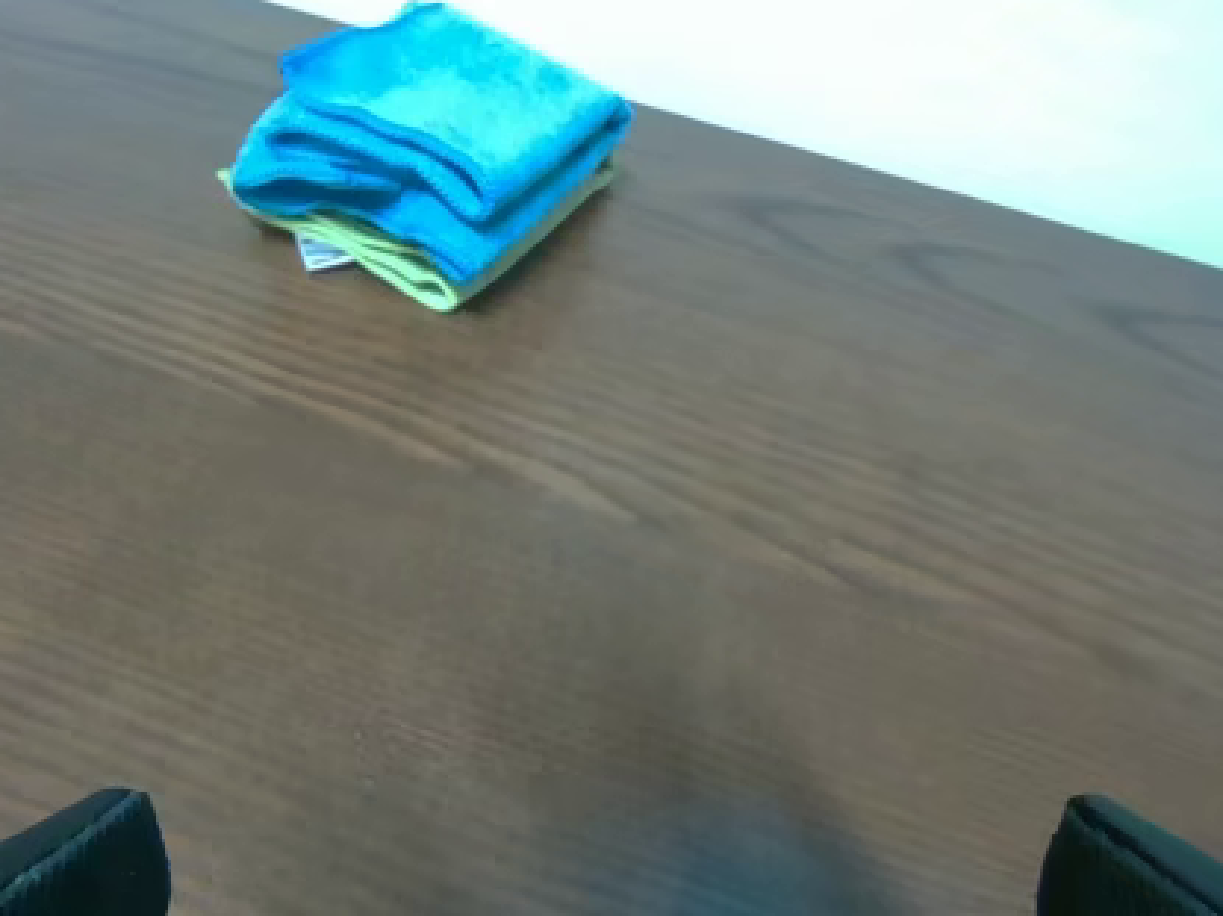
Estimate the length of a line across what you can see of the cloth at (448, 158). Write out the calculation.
Real size: about 11.4 cm
Opposite edges: (287, 78), (553, 211)
Apparent size = sqrt((553 - 287)^2 + (211 - 78)^2) = 297 px
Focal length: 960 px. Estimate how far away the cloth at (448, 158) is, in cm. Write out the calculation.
Depth = focal length * real size / apparent size = 960 * 11.4 / 297 = 36.8 cm
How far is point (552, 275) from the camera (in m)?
0.425
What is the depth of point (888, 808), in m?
0.262
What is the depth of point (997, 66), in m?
0.533
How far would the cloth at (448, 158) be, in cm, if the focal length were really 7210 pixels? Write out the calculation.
Depth = focal length * real size / apparent size = 7210 * 11.4 / 297 = 276.7 cm
